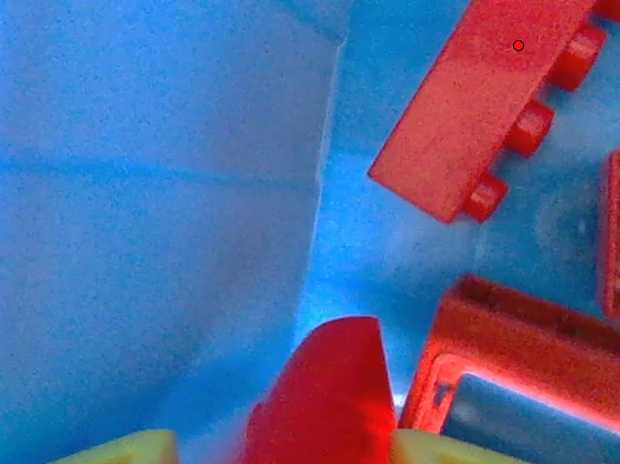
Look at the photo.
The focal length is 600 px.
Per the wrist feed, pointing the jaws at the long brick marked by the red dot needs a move up.
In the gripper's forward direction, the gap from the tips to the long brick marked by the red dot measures 1.7 in.
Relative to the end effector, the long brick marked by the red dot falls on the right.
